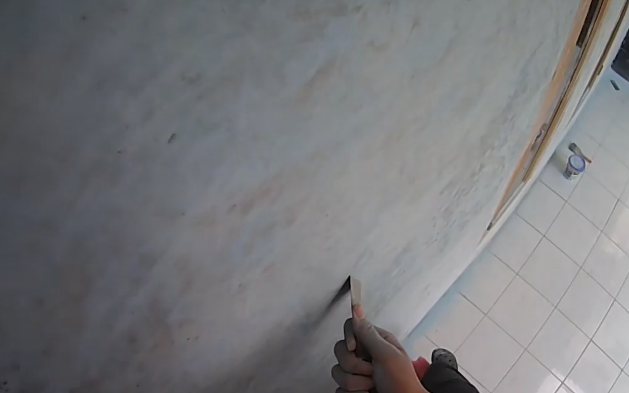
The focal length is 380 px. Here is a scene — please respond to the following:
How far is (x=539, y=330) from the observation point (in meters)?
1.714

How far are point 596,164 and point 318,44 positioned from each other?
268.9 cm

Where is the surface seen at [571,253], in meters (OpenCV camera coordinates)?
(1.494, 0.279, 1.816)

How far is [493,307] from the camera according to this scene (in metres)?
1.828

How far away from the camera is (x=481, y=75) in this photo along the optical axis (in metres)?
0.312

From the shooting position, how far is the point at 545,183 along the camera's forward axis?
6.595 ft

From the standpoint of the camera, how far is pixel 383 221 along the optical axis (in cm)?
36.9

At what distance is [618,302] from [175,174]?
2480mm

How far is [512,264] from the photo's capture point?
1.878m

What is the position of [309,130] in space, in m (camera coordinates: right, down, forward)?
(-0.002, -0.033, 0.185)

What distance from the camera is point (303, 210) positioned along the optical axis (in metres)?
0.231

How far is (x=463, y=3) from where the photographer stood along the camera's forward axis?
0.210 meters

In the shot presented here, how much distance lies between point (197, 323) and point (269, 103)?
14.3 cm

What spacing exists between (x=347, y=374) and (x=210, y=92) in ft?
1.092

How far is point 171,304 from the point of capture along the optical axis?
0.601ft

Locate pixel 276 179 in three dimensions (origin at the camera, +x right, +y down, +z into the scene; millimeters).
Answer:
(-19, -9, 190)
